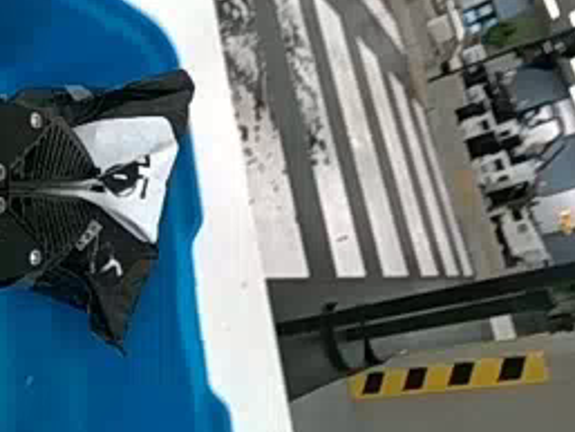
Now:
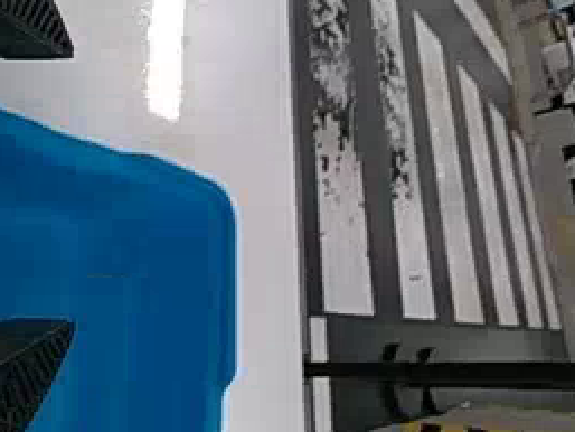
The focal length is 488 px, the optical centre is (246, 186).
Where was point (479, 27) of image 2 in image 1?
[371, 2]
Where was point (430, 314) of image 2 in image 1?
[360, 271]
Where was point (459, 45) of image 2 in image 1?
[355, 19]
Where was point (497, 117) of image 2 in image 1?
[397, 86]
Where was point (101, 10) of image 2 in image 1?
out of view
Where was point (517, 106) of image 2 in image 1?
[413, 74]
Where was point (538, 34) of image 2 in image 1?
[422, 8]
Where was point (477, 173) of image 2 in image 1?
[385, 138]
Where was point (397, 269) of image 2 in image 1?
[325, 232]
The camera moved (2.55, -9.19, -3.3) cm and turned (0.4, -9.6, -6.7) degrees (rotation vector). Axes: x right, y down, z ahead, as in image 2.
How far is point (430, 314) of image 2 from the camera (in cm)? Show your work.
Same point in image 1: (360, 271)
Lens distortion: small
Corrected for the turn = (360, 271) rotated by (-0.4, 9.6, 6.7) degrees = (439, 298)
Parallax in y = 298 - 314 = -16 px
Pixels from centre = 298 - 186 = 112 px
Depth = (focal length * move down - pixels from centre * move ahead) / parallax = (488 * (-9.19) - 112 * (-3.3)) / (-16) = (-4484.72 - (-369.6)) / (-16) = -4115.12 / (-16) = 257.2 cm
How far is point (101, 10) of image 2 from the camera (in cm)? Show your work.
Same point in image 1: out of view, so can't triangulate
Depth by eye ≈ 36.4 cm
